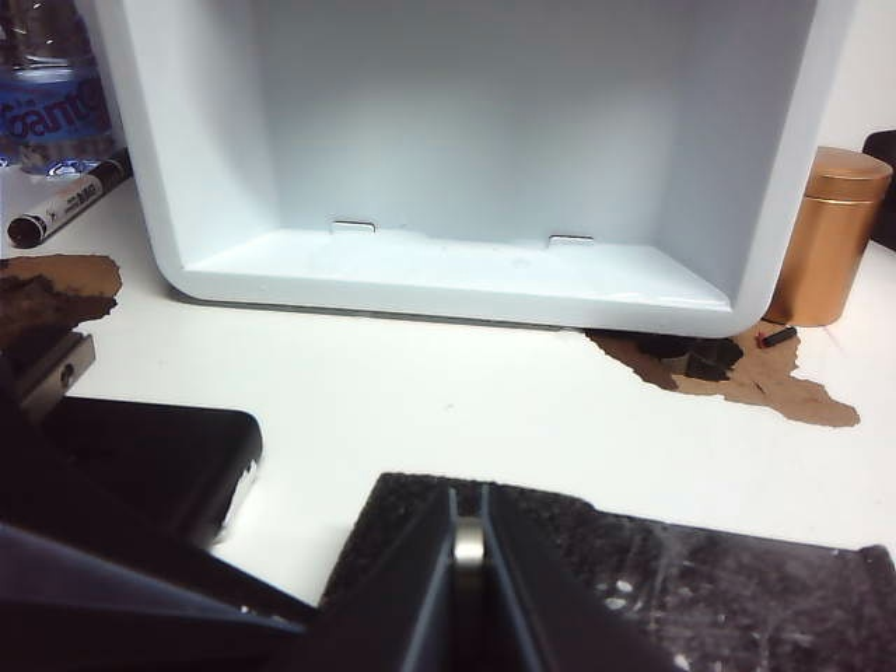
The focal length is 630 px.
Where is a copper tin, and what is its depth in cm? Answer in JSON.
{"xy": [826, 237], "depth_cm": 24.0}
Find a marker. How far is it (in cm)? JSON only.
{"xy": [63, 205], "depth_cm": 36.4}
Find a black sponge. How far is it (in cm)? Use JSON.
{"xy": [672, 573], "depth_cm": 11.6}
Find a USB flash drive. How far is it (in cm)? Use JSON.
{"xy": [466, 546], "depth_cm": 8.3}
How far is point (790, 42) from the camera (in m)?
0.19
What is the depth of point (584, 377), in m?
0.23
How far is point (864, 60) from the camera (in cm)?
40.1
